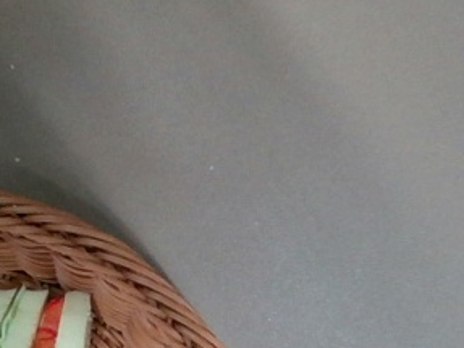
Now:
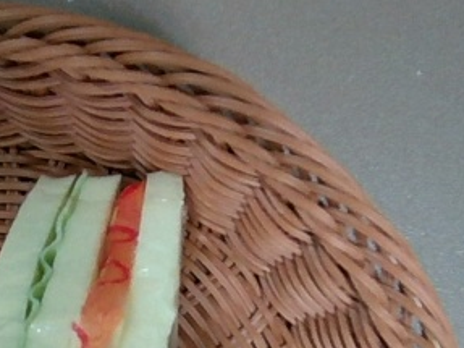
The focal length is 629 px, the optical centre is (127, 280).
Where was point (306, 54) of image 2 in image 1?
[173, 217]
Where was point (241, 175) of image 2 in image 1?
[124, 302]
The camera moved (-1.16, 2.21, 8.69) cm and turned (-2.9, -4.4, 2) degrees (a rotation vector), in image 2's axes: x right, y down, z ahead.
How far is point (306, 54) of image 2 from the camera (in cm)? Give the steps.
Match in image 1: (173, 217)
Lens distortion: small
Without the rotation = (173, 217) rotated by (2.9, 4.4, -2) degrees = (220, 182)
Shift in y = 182 - 54 = 128 px
Pixels from centre = 182 - 280 = -98 px
Depth = (focal length · move down - pixels from centre · move ahead) / shift = (629 · 2.21 - (-98) · 8.69) / 128 = (1390.09 - (-851.62)) / 128 = 2241.71 / 128 = 17.5 cm
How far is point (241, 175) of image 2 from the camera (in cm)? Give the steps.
Match in image 1: (124, 302)
Lens distortion: small
Without the rotation = (124, 302) rotated by (2.9, 4.4, -2) degrees = (173, 269)
Shift in y = 269 - 175 = 94 px
Pixels from centre = 269 - 280 = -11 px
Depth = (focal length · move down - pixels from centre · move ahead) / shift = (629 · 2.21 - (-11) · 8.69) / 94 = (1390.09 - (-95.59)) / 94 = 1485.68 / 94 = 15.8 cm
